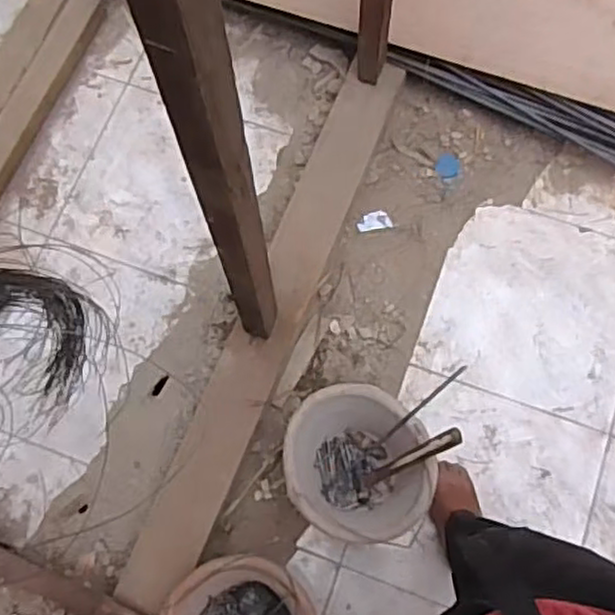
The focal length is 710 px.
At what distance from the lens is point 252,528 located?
1309mm

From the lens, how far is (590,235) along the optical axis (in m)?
1.455

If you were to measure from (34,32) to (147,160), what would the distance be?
373 mm

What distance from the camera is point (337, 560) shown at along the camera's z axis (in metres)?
1.266

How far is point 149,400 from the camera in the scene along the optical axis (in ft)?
4.556

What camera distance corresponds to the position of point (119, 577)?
4.102 feet

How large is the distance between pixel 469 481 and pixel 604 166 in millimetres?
717

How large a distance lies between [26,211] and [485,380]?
1.000m

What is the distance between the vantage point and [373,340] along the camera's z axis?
1.401 meters

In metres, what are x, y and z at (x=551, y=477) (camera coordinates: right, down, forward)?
(0.451, 0.314, 1.313)

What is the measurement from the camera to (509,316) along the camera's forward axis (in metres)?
1.410

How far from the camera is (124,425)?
136.9 centimetres

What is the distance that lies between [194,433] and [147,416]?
4.38 inches

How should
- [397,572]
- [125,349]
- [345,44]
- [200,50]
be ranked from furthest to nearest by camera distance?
[345,44] > [125,349] > [397,572] > [200,50]

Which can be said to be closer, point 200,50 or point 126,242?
point 200,50

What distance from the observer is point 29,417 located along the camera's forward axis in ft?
4.482

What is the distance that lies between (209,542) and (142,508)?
13.9cm

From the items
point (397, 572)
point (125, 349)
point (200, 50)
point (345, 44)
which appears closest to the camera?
point (200, 50)

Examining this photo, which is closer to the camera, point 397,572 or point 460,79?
point 397,572

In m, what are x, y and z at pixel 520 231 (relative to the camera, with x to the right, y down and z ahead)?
(0.436, -0.155, 1.459)

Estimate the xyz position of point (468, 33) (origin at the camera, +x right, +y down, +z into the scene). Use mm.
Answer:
(328, -559, 1459)

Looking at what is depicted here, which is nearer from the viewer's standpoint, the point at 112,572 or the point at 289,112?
the point at 112,572

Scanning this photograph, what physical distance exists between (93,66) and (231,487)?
96.5cm
